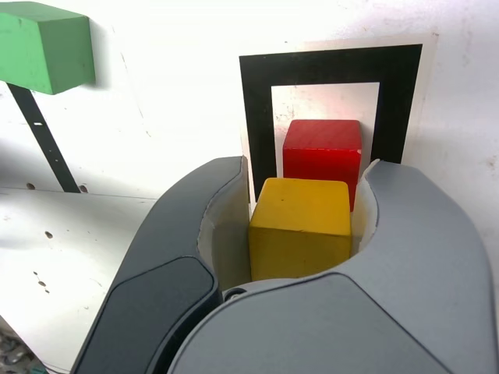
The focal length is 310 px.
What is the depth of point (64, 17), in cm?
17.5
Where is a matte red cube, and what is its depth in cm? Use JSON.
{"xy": [323, 150], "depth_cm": 15.8}
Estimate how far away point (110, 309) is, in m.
0.066
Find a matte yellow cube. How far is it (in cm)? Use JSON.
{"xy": [302, 229], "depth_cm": 11.5}
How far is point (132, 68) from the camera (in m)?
0.201
